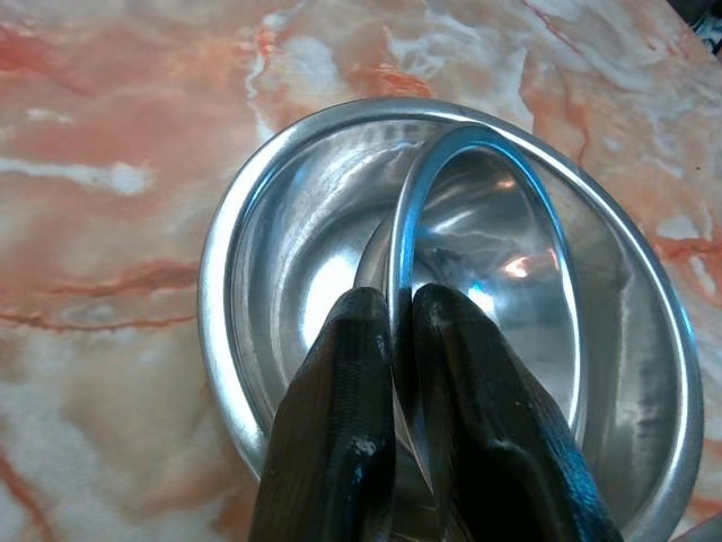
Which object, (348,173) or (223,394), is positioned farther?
(348,173)

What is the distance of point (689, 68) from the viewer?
376 mm

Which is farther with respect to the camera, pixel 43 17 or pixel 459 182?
pixel 43 17

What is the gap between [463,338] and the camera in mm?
74

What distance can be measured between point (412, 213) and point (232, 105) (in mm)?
145

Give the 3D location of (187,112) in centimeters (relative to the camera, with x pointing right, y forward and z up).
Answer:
(-8.0, 20.1, 7.3)

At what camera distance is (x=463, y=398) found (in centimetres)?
6.5

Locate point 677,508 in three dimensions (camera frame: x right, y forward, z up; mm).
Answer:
(93, 137, -69)

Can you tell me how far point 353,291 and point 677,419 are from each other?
134mm

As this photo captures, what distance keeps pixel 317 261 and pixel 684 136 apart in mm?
302

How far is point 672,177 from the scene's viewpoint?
292mm

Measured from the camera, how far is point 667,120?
0.324 metres

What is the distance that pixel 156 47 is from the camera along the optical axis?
0.214 metres

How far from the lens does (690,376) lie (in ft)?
0.530

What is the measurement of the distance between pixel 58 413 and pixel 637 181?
1.027ft

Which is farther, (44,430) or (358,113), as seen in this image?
(358,113)

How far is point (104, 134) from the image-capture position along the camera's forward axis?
0.184 metres

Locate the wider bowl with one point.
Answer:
[261,283]
